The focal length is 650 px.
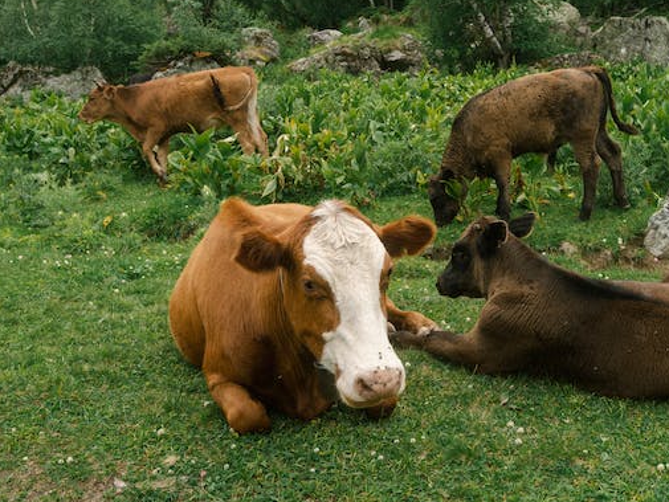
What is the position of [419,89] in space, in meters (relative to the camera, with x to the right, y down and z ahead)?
(2.25, -4.18, 16.84)

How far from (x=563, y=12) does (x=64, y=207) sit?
2642cm

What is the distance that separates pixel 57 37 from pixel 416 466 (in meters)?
37.7

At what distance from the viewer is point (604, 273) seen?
309 inches

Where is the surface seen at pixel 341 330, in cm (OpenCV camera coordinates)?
(5, 49, 402)

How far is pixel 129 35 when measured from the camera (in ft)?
122

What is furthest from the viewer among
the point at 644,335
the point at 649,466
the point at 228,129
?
the point at 228,129

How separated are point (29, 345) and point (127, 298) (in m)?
1.28

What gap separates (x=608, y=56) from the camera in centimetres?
2364

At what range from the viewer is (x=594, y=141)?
9.43 m

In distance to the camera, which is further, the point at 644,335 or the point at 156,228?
the point at 156,228

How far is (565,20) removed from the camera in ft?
98.2

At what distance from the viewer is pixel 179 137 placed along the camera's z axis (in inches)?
518

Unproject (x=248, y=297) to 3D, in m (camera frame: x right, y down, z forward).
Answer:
(-0.63, 0.35, 4.98)

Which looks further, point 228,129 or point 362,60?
point 362,60

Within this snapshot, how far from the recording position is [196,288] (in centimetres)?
567

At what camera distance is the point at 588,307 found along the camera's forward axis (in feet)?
17.0

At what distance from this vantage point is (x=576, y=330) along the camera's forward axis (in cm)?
512

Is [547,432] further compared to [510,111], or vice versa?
[510,111]

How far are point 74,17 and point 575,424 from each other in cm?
3807

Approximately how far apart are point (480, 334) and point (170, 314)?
115 inches

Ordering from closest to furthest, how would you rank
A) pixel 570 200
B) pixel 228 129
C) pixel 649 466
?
1. pixel 649 466
2. pixel 570 200
3. pixel 228 129

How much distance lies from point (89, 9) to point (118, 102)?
25.2m
